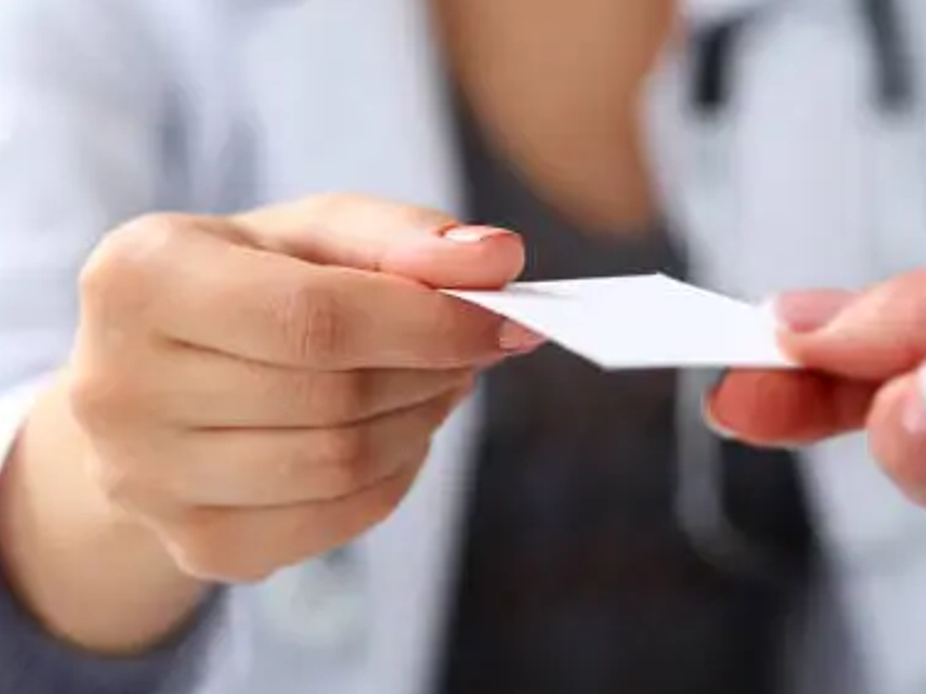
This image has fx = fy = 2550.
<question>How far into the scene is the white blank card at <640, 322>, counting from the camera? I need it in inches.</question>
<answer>Approx. 22.2 in</answer>
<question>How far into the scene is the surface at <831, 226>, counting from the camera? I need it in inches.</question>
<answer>Approx. 32.4 in</answer>
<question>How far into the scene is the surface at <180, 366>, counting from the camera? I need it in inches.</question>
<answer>Approx. 22.7 in</answer>
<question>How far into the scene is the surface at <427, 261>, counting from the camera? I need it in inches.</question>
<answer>Approx. 22.5 in</answer>
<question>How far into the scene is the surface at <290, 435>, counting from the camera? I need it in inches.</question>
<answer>Approx. 22.9 in</answer>
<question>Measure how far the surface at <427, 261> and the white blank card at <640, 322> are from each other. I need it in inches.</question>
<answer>Approx. 2.0 in</answer>
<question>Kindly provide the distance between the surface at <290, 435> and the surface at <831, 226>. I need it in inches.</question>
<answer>Approx. 11.1 in</answer>
